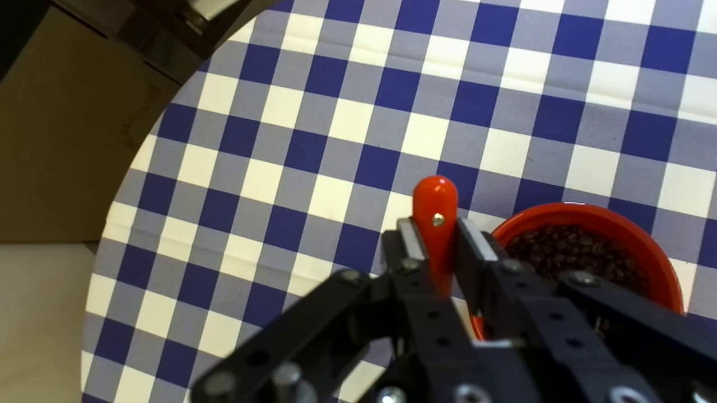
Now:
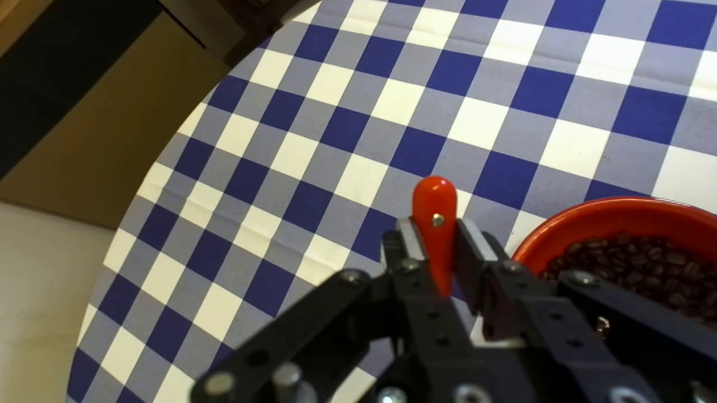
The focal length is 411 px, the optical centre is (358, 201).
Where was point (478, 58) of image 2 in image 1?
[417, 74]
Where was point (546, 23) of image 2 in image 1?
[471, 38]
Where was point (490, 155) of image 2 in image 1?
[439, 165]
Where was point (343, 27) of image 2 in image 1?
[284, 46]
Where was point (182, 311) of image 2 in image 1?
[184, 341]
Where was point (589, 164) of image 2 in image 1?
[518, 165]
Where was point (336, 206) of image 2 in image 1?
[312, 225]
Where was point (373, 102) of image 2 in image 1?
[329, 123]
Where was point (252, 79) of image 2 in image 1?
[200, 106]
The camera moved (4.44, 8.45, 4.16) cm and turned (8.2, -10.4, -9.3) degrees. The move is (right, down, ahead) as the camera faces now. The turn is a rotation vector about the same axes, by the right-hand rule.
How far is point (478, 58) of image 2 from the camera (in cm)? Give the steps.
Same point in image 1: (417, 74)
Lens distortion: small
Without the rotation = (417, 74) rotated by (-8.2, 10.4, 9.3) degrees = (508, 149)
Shift in y = 149 − 58 = 91 px
Pixels from centre = 149 − 201 = -52 px
Depth = (focal length × move down − pixels from centre × move ahead) ÷ shift = (411 × 8.45 − (-52) × 4.16) ÷ 91 = (3472.95 − (-216.32)) ÷ 91 = 3689.27 ÷ 91 = 40.5 cm
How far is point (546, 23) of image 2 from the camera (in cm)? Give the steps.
Same point in image 1: (471, 38)
Lens distortion: small
Without the rotation = (471, 38) rotated by (-8.2, 10.4, 9.3) degrees = (571, 120)
Shift in y = 120 − 23 = 97 px
Pixels from centre = 120 − 201 = -81 px
Depth = (focal length × move down − pixels from centre × move ahead) ÷ shift = (411 × 8.45 − (-81) × 4.16) ÷ 97 = (3472.95 − (-336.96)) ÷ 97 = 3809.91 ÷ 97 = 39.3 cm
